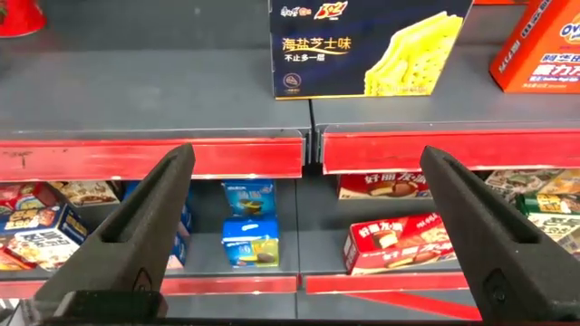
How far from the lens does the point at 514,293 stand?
0.071 metres

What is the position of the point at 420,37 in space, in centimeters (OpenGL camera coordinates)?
(11.0, 10.5, -24.3)

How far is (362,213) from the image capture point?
66.9 centimetres

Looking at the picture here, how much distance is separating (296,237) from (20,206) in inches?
22.55

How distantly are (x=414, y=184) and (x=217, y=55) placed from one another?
20.19 inches

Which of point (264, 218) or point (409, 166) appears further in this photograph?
point (264, 218)

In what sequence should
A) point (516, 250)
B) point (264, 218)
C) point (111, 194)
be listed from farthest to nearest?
point (111, 194)
point (264, 218)
point (516, 250)

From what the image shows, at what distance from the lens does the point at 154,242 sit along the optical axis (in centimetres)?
8.5

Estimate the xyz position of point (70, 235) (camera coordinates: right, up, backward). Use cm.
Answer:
(-38.1, -12.8, -51.0)

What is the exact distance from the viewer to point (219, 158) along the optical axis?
27.2 centimetres

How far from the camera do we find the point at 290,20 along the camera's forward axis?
0.753 ft

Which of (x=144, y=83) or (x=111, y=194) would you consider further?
(x=111, y=194)

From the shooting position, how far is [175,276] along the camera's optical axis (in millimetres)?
587

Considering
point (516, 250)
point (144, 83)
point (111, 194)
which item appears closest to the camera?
point (516, 250)

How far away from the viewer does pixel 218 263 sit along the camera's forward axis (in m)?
0.599

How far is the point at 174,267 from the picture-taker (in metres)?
0.590

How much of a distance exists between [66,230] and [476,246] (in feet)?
2.009

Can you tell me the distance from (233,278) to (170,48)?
438 mm

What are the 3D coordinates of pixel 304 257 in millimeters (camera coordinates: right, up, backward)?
(33, -196, -608)

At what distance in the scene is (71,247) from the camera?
52.9cm

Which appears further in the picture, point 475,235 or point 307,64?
point 307,64

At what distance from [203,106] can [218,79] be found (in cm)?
4.4

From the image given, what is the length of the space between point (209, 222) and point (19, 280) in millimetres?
383
